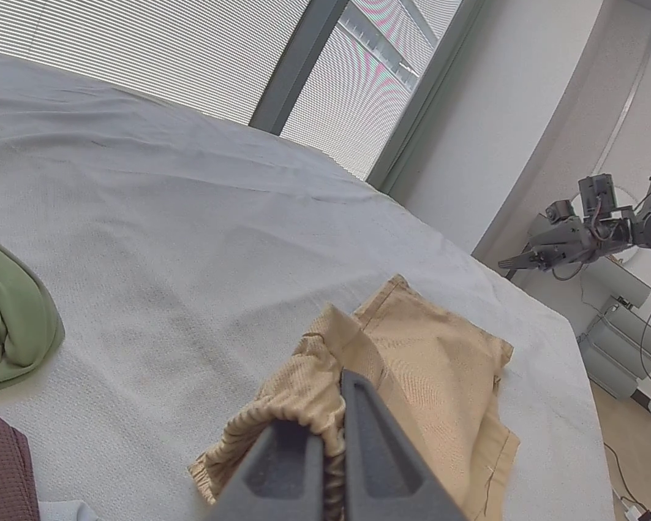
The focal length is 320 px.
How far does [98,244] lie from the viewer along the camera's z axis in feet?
0.847

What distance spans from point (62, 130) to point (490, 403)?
69.3cm

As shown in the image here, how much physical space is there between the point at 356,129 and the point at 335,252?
1513mm

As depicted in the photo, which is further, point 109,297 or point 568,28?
point 568,28

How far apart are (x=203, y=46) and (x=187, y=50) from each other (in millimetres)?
67

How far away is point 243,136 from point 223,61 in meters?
0.436

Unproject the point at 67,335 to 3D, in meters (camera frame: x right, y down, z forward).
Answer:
(-0.174, 0.057, 0.179)

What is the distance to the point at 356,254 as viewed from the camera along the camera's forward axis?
0.576 metres

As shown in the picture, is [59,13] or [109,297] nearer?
[109,297]

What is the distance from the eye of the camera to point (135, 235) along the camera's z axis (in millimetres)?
299

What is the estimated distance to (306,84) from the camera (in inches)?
53.64

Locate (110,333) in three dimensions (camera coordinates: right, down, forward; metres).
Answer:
(-0.153, 0.057, 0.202)

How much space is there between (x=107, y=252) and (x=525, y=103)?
7.444ft

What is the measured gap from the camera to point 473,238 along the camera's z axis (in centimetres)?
196.1

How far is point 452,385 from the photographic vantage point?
0.258 m

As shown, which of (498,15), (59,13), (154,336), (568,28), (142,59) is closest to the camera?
(154,336)

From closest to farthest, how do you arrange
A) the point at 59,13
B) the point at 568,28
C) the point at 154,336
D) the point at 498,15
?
the point at 154,336 < the point at 59,13 < the point at 568,28 < the point at 498,15

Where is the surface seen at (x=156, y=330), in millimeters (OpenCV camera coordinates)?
(-129, 57, 228)

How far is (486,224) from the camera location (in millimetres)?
1904

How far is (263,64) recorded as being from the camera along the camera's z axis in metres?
1.255

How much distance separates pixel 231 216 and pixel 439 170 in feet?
6.234

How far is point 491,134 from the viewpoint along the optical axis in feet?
5.937
